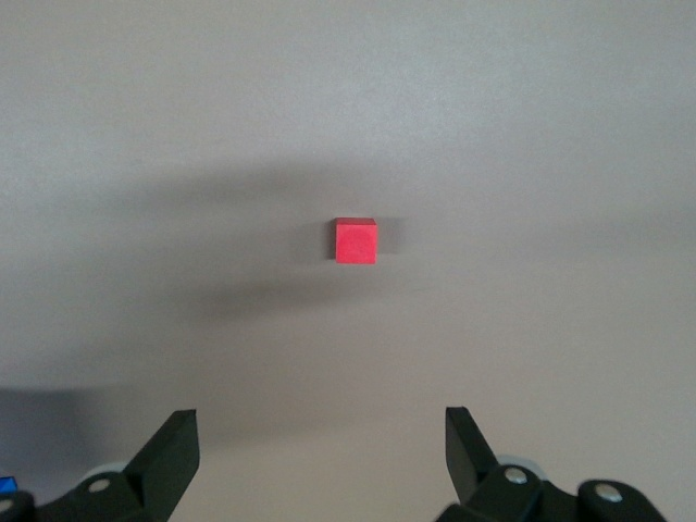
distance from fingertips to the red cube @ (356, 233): 22.1 cm
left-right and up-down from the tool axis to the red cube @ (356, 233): right by 1.8 cm, up by 6.1 cm
